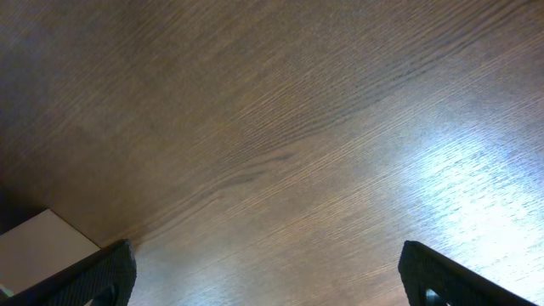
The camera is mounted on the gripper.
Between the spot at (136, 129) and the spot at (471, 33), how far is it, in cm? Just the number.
35.8
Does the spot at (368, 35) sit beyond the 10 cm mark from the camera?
yes
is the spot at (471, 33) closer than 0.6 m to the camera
yes
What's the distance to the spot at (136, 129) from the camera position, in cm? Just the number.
32.0
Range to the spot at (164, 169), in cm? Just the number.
33.1
